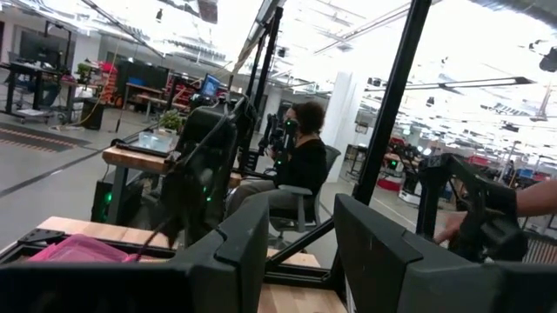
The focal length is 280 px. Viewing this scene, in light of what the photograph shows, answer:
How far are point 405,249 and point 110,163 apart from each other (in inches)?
69.65

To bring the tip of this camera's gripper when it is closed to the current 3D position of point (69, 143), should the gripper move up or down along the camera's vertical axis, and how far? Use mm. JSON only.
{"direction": "up", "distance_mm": 256}

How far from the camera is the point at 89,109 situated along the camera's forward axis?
5.09m

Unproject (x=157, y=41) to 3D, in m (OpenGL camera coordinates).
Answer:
(-2.201, 2.099, -5.001)

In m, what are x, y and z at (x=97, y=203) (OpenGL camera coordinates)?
(-1.235, -0.301, -1.893)

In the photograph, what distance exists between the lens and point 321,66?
533.7cm

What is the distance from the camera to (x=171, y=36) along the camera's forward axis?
4993 mm

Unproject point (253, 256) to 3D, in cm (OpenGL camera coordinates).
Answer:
(-0.7, -2.5, -7.1)

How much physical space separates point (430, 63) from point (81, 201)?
515.3 centimetres

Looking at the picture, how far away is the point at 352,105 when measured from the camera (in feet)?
17.27

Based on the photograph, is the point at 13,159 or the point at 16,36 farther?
the point at 16,36

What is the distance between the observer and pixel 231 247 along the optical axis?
0.06m

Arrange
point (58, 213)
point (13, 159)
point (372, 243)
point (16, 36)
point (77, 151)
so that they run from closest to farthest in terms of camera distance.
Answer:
point (372, 243) < point (58, 213) < point (13, 159) < point (77, 151) < point (16, 36)

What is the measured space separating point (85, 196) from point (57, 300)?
11.034 feet

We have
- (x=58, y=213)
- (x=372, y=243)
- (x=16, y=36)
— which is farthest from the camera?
(x=16, y=36)

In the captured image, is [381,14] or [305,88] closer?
[381,14]

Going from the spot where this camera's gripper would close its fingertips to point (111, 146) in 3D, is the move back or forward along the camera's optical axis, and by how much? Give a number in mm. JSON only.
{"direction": "forward", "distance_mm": 1560}

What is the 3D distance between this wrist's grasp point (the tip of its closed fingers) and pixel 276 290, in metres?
0.66

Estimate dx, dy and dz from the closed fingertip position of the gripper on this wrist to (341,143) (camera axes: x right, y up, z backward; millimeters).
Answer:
(1162, 301, -5289)

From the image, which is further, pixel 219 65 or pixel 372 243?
pixel 219 65

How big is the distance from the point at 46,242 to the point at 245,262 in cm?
77.1

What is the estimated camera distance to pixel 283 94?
5.43 metres

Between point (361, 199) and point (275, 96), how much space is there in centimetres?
489.3

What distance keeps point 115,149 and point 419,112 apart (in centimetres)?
497.8

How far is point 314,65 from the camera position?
209.59 inches

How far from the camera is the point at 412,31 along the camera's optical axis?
655 millimetres

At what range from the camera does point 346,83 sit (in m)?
5.20
